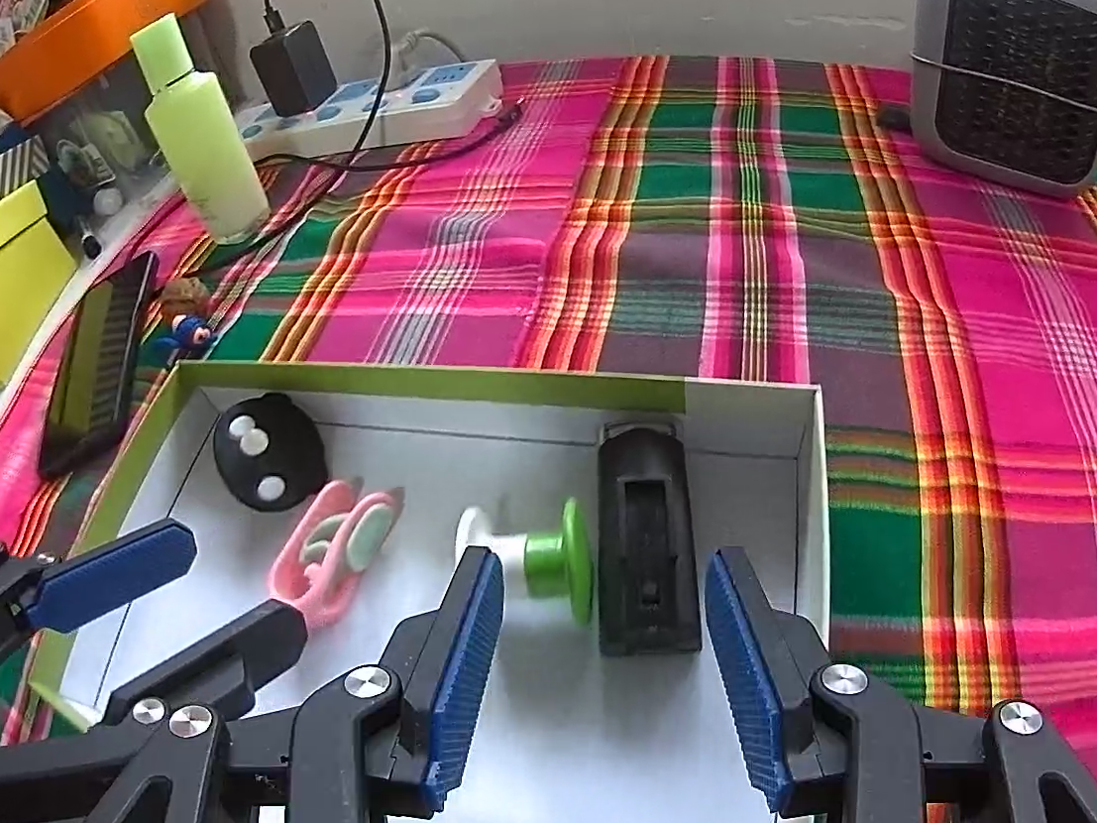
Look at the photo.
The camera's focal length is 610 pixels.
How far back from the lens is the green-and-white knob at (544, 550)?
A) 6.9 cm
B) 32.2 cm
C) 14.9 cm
C
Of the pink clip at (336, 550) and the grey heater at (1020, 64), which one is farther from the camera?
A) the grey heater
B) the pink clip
A
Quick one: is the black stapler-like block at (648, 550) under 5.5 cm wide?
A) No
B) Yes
B
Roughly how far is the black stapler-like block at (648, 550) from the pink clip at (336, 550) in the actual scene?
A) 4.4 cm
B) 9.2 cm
B
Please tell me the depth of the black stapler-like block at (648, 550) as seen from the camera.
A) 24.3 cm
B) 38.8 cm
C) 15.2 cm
C
